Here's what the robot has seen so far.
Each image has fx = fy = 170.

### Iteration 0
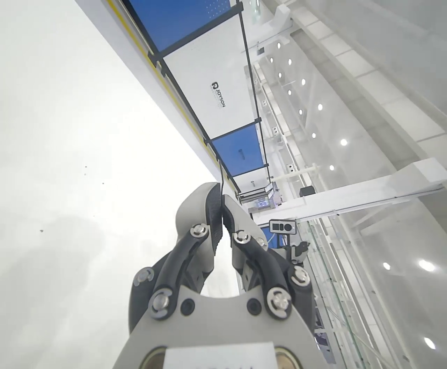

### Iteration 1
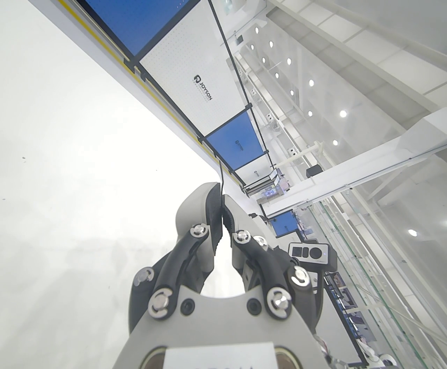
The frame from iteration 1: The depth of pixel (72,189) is 0.19 meters.
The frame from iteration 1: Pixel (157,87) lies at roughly 1.84 meters from the camera.
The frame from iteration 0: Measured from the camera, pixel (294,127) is 5.12 meters away.
